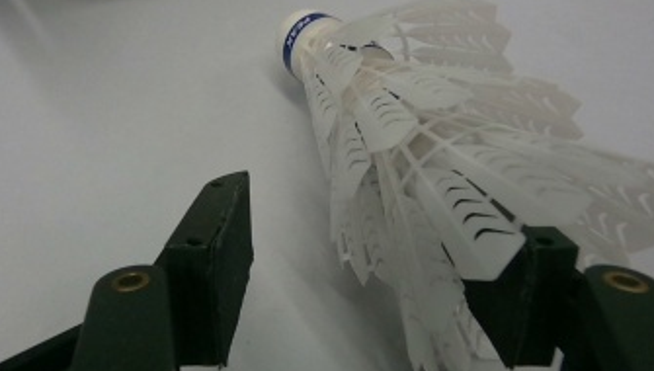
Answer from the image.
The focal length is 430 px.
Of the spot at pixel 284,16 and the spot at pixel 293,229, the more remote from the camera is the spot at pixel 284,16.
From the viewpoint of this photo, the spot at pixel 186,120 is 16 cm away.
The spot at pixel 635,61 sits 17 cm from the camera.
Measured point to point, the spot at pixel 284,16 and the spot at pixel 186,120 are 7 cm apart.
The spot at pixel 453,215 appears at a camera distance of 7 cm.
